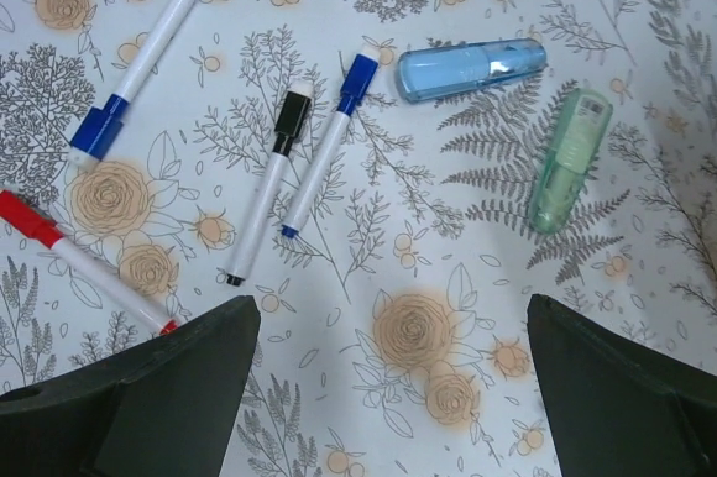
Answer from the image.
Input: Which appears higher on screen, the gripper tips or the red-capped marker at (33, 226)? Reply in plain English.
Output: In the photo, the red-capped marker at (33, 226) appears higher than the gripper tips.
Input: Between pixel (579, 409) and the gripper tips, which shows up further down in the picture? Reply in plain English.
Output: Pixel (579, 409) is further down in the picture.
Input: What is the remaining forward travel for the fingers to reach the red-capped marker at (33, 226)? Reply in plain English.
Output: Only counting the approach direction, the red-capped marker at (33, 226) is forward of the fingertip plane by 2.8 inches.
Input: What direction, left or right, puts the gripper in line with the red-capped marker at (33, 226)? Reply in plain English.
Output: To bring the tool in line with the red-capped marker at (33, 226), nudge it left.
